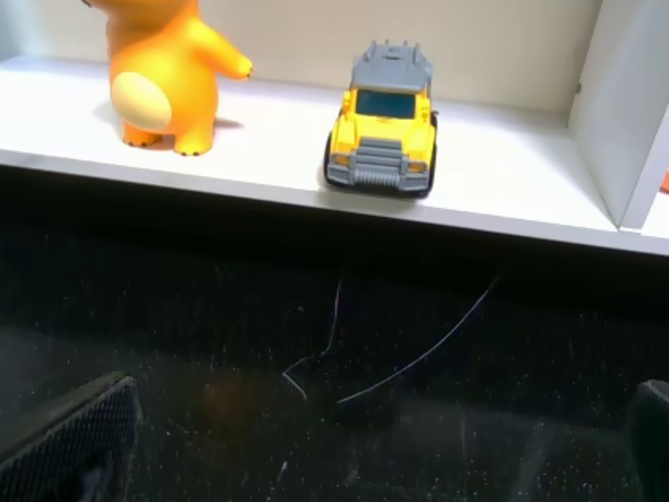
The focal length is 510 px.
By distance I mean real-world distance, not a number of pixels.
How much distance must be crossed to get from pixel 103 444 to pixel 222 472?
18.1 cm

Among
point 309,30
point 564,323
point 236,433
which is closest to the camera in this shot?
point 236,433

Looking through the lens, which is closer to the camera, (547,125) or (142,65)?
(142,65)

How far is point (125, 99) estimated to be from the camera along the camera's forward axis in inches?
12.39

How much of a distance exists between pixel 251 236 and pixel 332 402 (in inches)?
7.16

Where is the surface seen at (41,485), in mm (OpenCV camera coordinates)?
(-42, 34, 74)

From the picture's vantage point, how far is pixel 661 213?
0.989 feet

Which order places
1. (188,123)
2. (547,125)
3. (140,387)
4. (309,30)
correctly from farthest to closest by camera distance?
(309,30) → (547,125) → (188,123) → (140,387)

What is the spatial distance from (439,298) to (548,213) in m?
0.107

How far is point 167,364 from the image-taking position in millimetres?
312

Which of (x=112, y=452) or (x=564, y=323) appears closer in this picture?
(x=112, y=452)

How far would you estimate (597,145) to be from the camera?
13.35 inches

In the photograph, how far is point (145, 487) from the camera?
246 millimetres

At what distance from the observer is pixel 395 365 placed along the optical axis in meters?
0.315

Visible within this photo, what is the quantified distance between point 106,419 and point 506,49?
419 mm

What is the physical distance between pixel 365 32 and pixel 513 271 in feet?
0.768

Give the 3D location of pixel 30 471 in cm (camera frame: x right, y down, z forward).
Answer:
(-4.2, 3.1, 7.2)

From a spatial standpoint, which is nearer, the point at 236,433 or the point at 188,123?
the point at 236,433

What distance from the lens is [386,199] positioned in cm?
29.7

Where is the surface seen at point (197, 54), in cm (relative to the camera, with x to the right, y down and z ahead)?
(-8.1, -11.7, 30.6)

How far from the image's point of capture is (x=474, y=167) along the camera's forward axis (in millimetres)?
339

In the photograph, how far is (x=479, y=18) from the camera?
40.6cm

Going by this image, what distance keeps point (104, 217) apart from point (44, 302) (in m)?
0.110
